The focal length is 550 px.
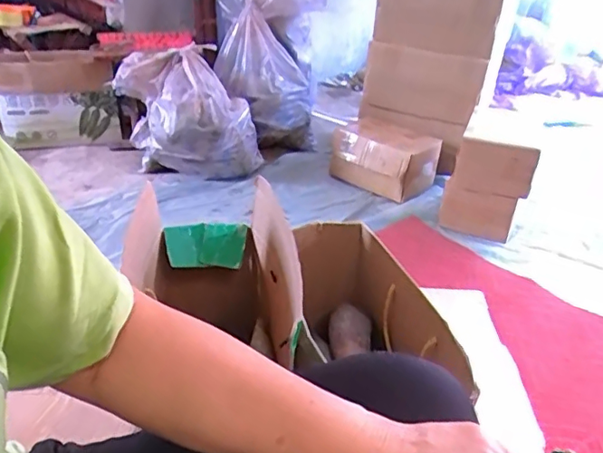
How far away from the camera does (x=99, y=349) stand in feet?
1.13

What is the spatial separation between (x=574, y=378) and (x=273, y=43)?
137.2 centimetres

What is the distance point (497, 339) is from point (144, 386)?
33.03 inches

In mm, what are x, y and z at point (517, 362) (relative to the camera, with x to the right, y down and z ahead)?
(392, 247, 994)

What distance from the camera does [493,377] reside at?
0.99 m

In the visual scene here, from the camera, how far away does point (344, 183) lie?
5.448 ft

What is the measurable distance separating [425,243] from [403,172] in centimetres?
20.8

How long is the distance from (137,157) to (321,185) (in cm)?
58.0

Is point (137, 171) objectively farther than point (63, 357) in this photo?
Yes

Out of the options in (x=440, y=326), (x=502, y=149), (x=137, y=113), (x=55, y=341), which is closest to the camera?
(x=55, y=341)

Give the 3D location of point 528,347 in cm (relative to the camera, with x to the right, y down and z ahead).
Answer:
(42.5, 22.6, 102.7)

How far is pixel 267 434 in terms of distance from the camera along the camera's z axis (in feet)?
1.03

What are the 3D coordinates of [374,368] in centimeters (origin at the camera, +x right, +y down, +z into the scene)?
(5.3, 10.4, 40.1)

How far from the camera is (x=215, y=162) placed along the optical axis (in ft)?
5.18

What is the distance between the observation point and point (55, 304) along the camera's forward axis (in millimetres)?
313

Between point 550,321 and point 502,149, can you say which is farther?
point 502,149

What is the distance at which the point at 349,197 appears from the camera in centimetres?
161.9

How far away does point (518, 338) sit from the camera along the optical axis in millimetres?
1052

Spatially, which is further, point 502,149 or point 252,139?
point 252,139

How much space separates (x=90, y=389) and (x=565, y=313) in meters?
1.04

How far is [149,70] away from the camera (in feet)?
5.26

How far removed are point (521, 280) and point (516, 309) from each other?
0.404 feet

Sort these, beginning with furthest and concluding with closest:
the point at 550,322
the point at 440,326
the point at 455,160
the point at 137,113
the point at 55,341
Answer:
the point at 137,113
the point at 455,160
the point at 550,322
the point at 440,326
the point at 55,341
